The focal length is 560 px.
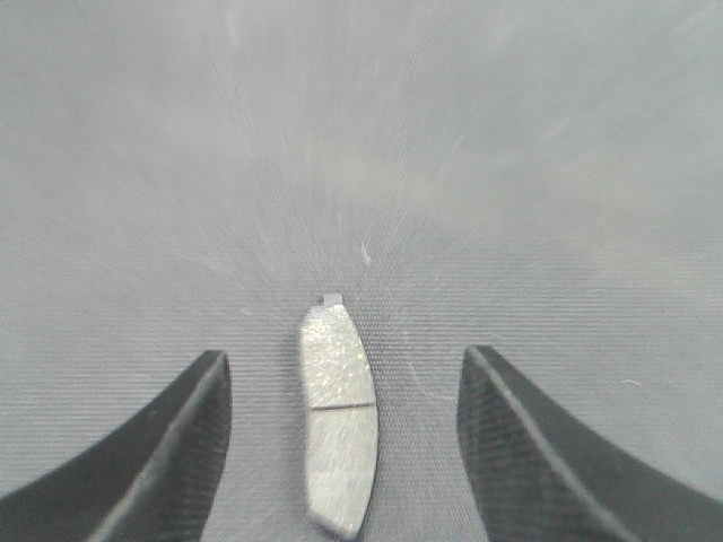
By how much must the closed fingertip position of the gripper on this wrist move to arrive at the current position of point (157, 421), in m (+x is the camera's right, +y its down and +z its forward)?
(-0.029, -0.004, -0.036)

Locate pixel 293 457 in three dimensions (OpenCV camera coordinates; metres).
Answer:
(-0.028, 0.104, 0.277)

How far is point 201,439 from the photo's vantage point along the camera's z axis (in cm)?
9.3

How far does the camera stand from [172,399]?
0.299 ft

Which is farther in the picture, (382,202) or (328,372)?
(382,202)

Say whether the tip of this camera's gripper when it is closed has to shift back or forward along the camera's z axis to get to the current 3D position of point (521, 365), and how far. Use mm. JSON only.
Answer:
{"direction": "forward", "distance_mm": 105}

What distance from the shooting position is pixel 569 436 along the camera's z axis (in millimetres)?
85

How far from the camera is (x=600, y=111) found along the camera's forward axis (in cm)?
36.1

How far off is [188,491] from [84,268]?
255mm

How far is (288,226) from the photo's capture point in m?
0.323

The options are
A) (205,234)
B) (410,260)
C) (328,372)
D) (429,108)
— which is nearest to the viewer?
(328,372)

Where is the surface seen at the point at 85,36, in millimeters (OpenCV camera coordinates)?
(-174, -139, 370)

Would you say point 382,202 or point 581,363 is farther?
point 382,202

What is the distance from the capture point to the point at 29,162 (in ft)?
1.095

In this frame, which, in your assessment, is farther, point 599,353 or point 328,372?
point 599,353

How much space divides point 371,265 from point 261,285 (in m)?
0.062

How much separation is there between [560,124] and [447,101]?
0.073 m

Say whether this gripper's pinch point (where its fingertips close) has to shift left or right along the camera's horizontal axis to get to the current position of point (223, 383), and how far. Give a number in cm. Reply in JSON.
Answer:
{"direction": "left", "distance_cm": 2.4}

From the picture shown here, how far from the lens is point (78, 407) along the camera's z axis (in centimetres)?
28.3

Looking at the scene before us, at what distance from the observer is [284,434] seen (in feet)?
0.923

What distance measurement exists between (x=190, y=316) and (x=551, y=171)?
0.754ft

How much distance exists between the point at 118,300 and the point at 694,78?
0.387 m

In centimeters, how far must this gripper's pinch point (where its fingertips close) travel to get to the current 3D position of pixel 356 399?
11.8

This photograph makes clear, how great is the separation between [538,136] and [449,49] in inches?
3.36

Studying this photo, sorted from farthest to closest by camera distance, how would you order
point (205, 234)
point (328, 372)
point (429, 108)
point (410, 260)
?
point (429, 108)
point (205, 234)
point (410, 260)
point (328, 372)

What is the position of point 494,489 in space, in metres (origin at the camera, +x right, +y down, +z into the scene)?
(0.026, 0.043, 0.100)

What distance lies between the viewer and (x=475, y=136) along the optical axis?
35.1cm
